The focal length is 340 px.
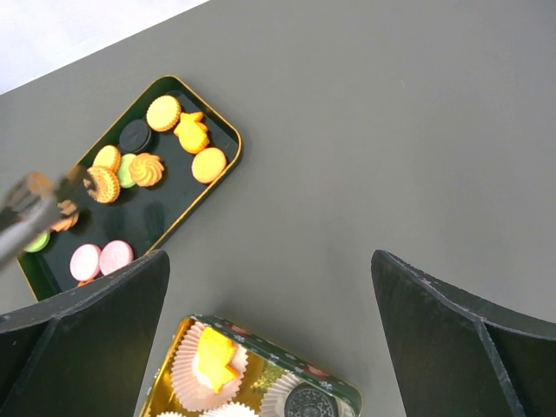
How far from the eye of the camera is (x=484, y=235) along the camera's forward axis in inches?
11.71

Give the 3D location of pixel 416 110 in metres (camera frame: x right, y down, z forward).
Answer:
(0.143, -0.103, 0.348)

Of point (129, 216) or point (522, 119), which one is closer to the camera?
point (522, 119)

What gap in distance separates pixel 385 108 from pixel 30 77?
58.3 cm

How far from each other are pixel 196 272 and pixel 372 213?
0.198 meters

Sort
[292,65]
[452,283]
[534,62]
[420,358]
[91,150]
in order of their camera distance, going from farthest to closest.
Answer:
1. [91,150]
2. [292,65]
3. [534,62]
4. [452,283]
5. [420,358]

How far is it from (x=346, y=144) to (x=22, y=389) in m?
0.338

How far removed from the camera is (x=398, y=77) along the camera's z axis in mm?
365

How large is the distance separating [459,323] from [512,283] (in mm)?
257

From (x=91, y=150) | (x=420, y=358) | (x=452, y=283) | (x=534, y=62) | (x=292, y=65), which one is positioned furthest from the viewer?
(x=91, y=150)

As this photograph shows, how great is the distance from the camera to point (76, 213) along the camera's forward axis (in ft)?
1.453

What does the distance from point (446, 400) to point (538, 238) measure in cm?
26.8

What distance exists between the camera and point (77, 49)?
53.3 cm

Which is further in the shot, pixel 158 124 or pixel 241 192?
pixel 158 124

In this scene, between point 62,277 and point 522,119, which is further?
point 62,277

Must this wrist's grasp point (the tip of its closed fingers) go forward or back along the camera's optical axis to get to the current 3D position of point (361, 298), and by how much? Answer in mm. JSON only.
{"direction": "forward", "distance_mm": 166}

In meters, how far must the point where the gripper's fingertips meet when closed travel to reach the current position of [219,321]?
0.196

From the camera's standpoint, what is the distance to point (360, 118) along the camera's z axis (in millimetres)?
365

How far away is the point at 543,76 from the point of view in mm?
319

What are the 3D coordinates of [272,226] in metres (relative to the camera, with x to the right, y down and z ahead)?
(-0.006, 0.016, 0.362)

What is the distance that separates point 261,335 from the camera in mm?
333

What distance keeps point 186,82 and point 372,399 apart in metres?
0.429

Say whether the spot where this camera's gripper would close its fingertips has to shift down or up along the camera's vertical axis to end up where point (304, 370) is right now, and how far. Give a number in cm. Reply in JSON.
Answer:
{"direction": "down", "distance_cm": 10.8}

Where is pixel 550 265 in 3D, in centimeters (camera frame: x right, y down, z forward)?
(22.4, 4.4, 27.6)

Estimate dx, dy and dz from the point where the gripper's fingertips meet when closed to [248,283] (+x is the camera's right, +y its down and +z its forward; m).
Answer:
(-0.026, 0.055, 0.203)

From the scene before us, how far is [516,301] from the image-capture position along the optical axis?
10.89 inches

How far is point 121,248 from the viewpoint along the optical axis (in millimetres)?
400
